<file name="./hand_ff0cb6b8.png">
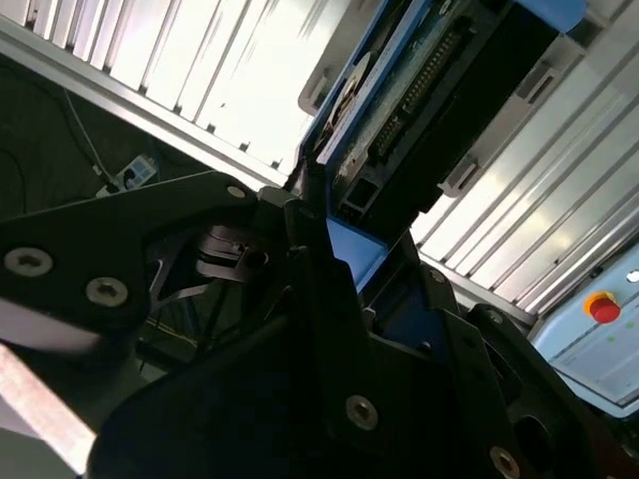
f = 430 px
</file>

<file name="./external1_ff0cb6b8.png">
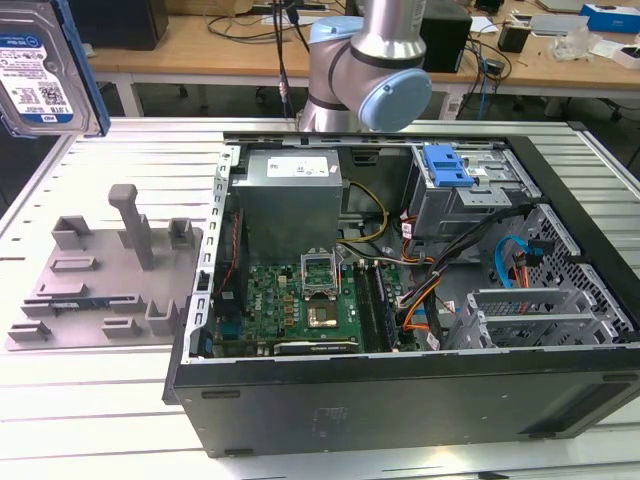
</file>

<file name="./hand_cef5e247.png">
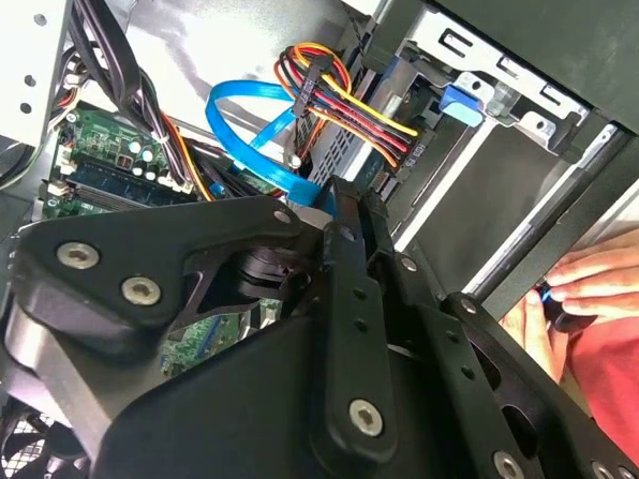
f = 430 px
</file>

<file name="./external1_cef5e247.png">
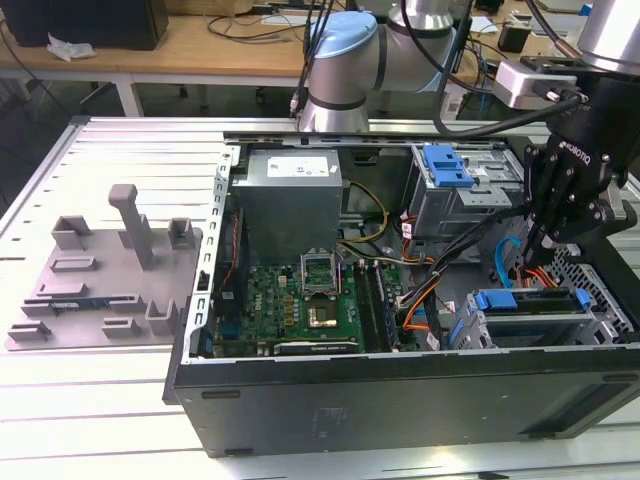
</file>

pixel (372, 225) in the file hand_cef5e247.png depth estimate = 14 cm
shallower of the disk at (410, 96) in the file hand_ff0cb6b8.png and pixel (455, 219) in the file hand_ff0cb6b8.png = the disk at (410, 96) in the file hand_ff0cb6b8.png
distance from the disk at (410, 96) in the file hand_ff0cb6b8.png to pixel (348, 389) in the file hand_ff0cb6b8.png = 8 cm
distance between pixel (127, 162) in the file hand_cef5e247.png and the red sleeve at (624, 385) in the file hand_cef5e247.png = 68 cm
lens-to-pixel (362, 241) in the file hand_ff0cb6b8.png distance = 12 cm
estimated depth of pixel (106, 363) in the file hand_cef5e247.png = 7 cm
